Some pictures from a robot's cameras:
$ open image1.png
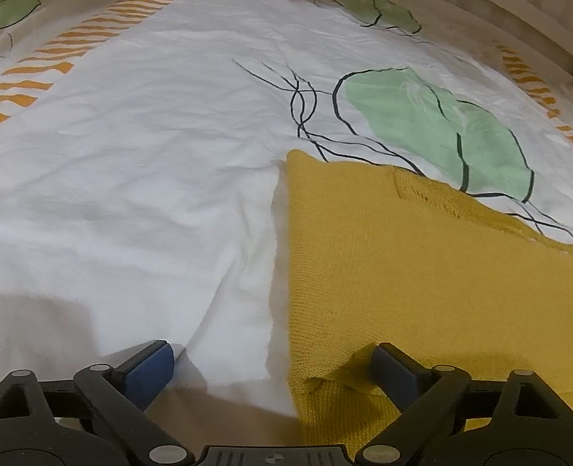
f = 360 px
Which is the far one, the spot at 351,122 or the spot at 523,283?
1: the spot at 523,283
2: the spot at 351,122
2
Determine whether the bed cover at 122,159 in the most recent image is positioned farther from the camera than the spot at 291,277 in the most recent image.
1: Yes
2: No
1
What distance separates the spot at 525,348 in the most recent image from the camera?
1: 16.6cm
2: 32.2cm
1
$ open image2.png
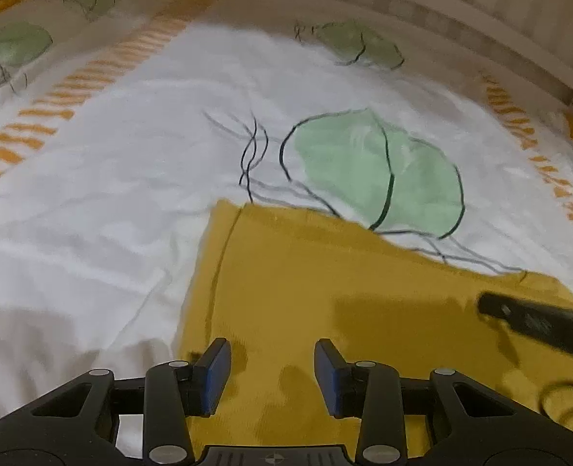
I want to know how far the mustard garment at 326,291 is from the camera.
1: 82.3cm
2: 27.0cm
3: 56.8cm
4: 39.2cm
2
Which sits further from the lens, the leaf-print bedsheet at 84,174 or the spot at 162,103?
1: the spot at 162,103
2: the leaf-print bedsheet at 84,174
1
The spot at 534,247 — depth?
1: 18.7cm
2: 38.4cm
2
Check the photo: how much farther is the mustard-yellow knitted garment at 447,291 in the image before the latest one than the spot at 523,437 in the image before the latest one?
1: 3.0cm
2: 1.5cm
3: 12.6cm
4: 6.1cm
3
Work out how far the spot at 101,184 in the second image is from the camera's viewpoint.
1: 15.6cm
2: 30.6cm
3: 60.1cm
2
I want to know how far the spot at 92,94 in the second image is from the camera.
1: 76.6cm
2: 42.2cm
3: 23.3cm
2
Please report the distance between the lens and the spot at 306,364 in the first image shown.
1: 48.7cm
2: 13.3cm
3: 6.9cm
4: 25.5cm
2
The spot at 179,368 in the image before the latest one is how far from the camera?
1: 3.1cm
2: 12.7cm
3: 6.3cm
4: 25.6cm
2
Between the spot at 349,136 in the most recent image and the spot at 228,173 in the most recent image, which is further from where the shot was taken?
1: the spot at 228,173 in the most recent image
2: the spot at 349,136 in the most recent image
2
